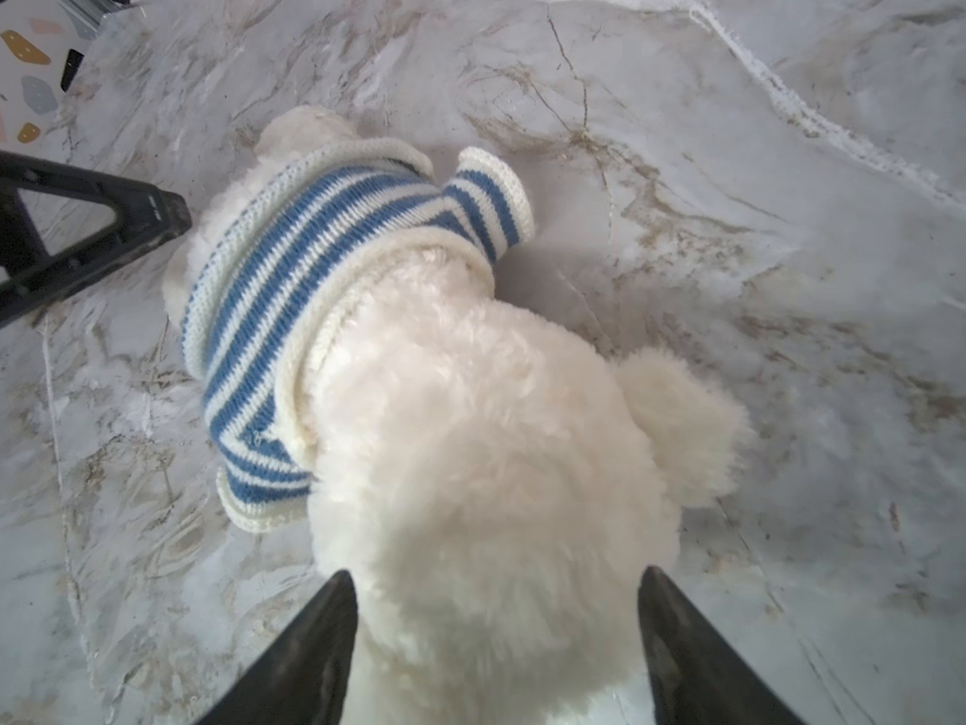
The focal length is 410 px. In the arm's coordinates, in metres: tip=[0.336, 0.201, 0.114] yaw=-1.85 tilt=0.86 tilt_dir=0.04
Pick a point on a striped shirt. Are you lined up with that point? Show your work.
Striped shirt: pixel (278, 282)
Where the gripper would land, going straight down: (569, 551)
Error right in the image ≈ -0.078 m
Error up in the image ≈ 0.088 m
Image right, in the arm's axes = (cos(yaw), sin(yaw)) = (cos(-1.85), sin(-1.85)) = (-0.276, -0.961)
Image up, in the arm's axes = (-sin(yaw), cos(yaw)) = (0.961, -0.276)
Move = error right * image right + error up * image up = -0.078 * (-0.276, -0.961) + 0.088 * (0.961, -0.276) = (0.106, 0.051) m
Target = tip + move = (0.336, 0.201) + (0.106, 0.051) = (0.442, 0.252) m
Distance to move = sqrt(0.106^2 + 0.051^2) = 0.118 m
Lined up (within 0.02 m)? 0.118 >= 0.02, so no
